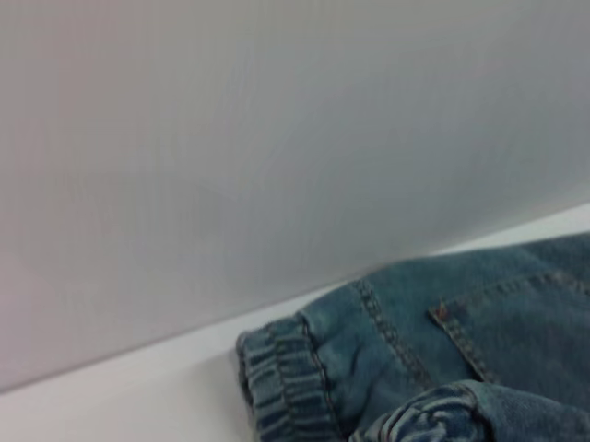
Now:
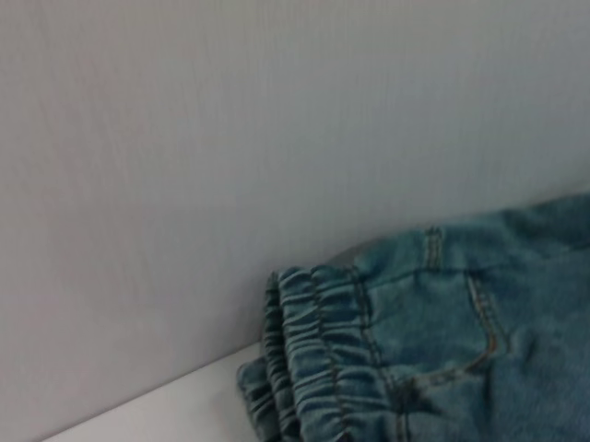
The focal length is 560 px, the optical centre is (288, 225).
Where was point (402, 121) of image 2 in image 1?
[416, 134]
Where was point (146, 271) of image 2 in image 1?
[180, 238]
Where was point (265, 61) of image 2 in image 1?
[317, 68]
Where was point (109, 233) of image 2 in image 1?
[158, 200]
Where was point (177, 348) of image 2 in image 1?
[188, 312]
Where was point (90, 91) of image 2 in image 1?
[173, 75]
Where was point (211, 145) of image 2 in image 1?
[258, 134]
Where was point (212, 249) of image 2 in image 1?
[238, 226]
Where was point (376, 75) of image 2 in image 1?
[403, 93]
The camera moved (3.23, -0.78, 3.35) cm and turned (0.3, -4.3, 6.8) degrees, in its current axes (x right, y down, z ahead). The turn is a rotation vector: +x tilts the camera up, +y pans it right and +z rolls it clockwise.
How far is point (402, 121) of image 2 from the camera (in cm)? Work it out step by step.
In image 1: (416, 134)
Lens distortion: small
Corrected for the turn = (416, 134) rotated by (-0.3, 4.3, -6.8) degrees = (449, 118)
Parallax in x = 449 - 402 = 47 px
Pixels from centre = 449 - 288 = 161 px
Depth = (focal length * move right - pixels from centre * move ahead) / parallax = (560 * 3.23 - 161 * 3.35) / 47 = (1808.8 - 539.35) / 47 = 1269.45 / 47 = 27.0 cm
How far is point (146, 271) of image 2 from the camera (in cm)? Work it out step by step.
In image 1: (180, 238)
Lens distortion: small
Corrected for the turn = (180, 238) rotated by (-0.3, 4.3, -6.8) degrees = (225, 251)
Parallax in x = 225 - 146 = 79 px
Pixels from centre = 225 - 288 = -63 px
Depth = (focal length * move right - pixels from centre * move ahead) / parallax = (560 * 3.23 - (-63) * 3.35) / 79 = (1808.8 - (-211.05)) / 79 = 2019.85 / 79 = 25.6 cm
